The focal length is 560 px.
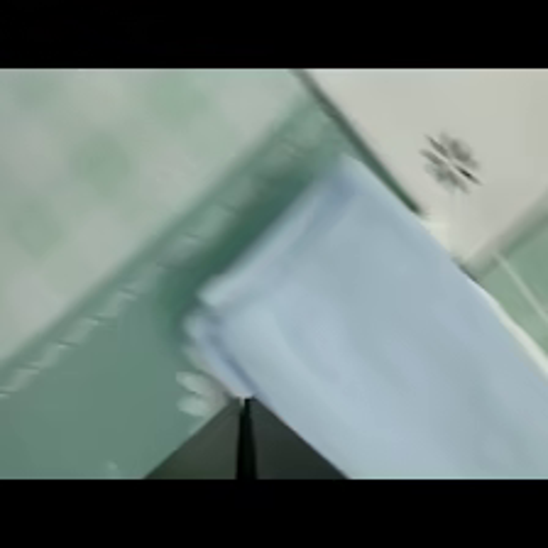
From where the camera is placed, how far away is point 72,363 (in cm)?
45.2

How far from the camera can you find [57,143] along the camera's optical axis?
0.454 m

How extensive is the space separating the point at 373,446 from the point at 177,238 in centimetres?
22.2

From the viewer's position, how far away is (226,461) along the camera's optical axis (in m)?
0.144

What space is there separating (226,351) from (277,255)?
0.085 m

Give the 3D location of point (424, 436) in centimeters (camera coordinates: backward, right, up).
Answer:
(-43.4, 14.4, -10.2)

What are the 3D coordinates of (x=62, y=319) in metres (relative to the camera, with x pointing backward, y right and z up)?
(-0.451, -0.141, -0.012)

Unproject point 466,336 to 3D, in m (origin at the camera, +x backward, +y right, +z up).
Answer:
(-0.431, 0.175, -0.024)

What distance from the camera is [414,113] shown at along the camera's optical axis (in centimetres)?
44.2

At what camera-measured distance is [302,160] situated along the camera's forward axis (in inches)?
17.47

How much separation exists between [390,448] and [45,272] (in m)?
0.307

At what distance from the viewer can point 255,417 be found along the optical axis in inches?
6.89

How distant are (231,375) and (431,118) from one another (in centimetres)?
25.6

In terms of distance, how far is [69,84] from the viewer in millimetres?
450

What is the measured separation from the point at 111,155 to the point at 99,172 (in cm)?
1.7

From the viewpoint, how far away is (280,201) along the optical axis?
1.457 ft

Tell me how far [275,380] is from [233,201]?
14.4 centimetres

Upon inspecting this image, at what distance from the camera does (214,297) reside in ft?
1.448
